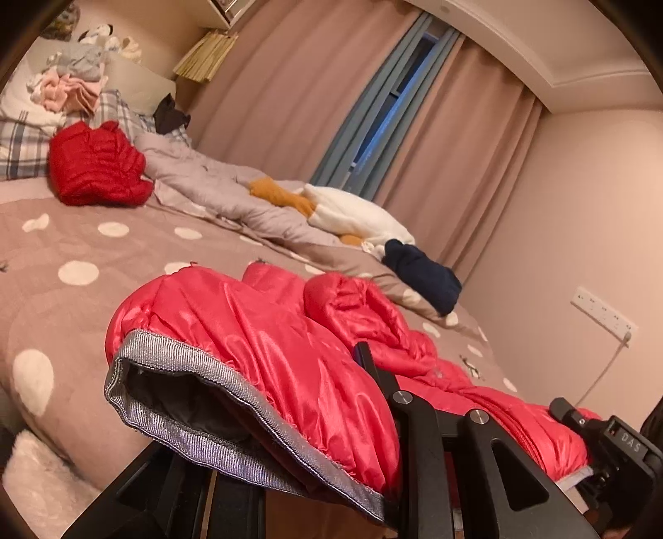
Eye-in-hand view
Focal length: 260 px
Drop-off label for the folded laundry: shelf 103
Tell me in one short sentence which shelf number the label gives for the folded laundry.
The label gives shelf 103.
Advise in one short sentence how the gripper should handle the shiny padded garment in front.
Grip a thick fold of it gently and lift slowly so the thin fabric doesn't snag or tear.
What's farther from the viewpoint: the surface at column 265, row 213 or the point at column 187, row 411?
surface at column 265, row 213
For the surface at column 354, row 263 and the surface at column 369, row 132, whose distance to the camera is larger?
surface at column 369, row 132
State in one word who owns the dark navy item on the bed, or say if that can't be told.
Unknown
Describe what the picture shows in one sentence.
Black gripper jaws are at a shiny red padded garment beside a bed with spotted bedding and scattered clothes, with pink curtains behind.
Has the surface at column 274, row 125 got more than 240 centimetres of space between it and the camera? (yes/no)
no
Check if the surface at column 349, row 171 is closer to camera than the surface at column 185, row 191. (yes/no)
no
